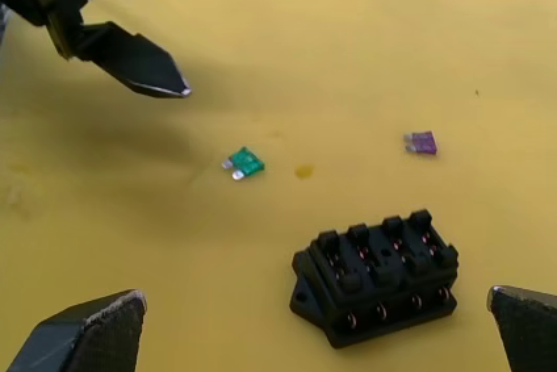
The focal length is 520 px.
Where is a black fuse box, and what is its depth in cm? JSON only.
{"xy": [373, 280], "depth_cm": 21.6}
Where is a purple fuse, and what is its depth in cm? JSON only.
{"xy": [421, 142], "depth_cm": 30.8}
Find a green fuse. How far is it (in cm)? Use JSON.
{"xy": [245, 162], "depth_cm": 28.7}
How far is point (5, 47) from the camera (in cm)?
33.2
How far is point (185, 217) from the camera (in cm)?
25.8
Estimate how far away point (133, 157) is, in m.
0.28
